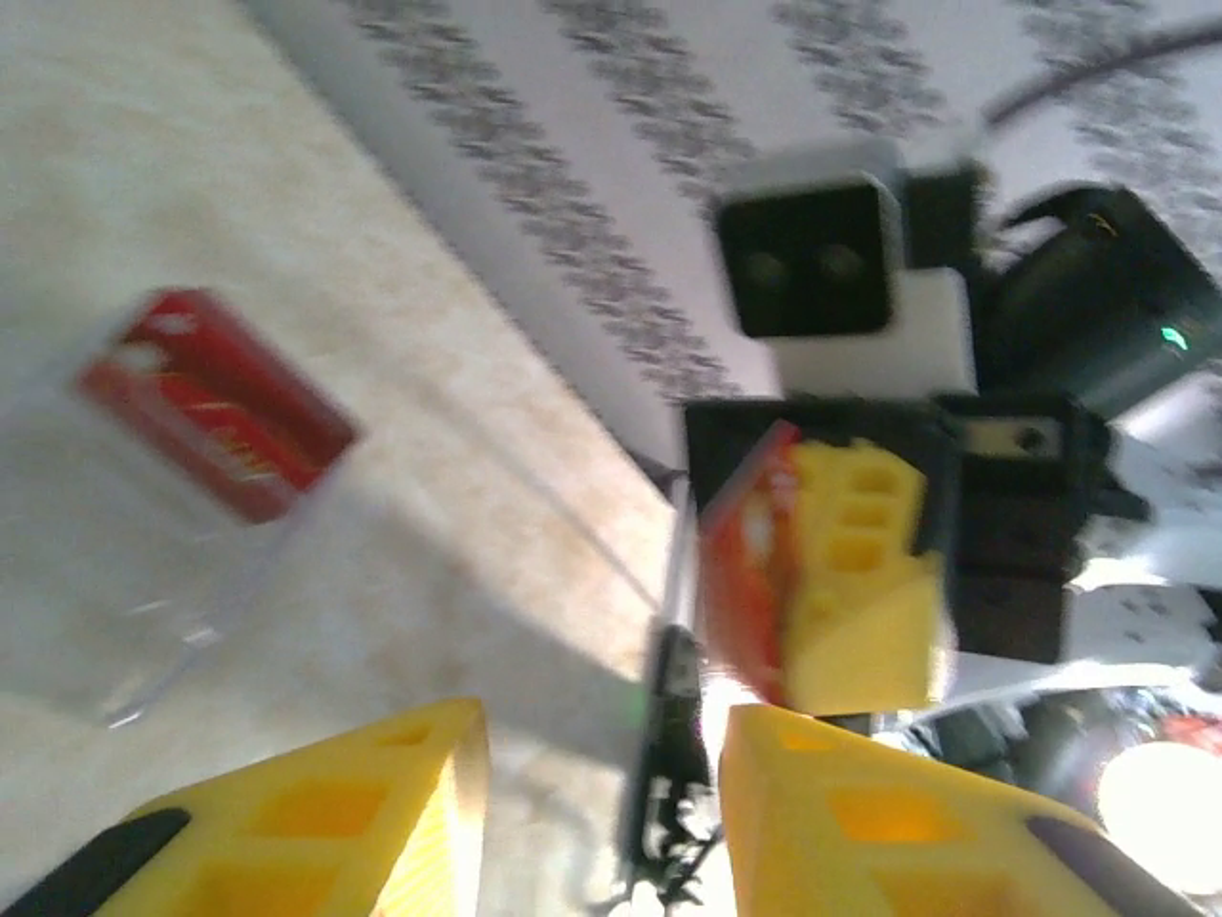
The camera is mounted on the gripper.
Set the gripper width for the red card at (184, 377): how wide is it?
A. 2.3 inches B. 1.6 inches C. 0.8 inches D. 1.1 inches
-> A
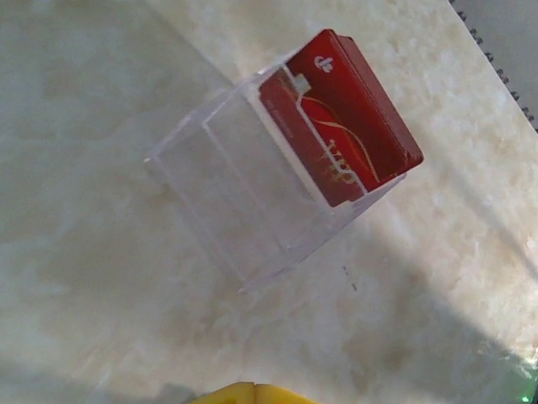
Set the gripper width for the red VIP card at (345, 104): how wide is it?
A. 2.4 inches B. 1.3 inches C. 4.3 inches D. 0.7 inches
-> A
